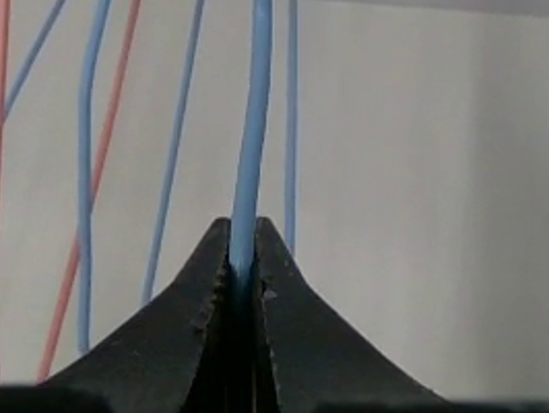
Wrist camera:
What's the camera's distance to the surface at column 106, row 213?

66.8 centimeters

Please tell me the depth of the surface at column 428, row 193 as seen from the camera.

66.3 centimeters

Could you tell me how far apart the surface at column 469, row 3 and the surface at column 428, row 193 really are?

19.3 centimeters

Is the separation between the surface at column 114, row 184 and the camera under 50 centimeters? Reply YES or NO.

NO

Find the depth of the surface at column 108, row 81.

72.3 centimeters

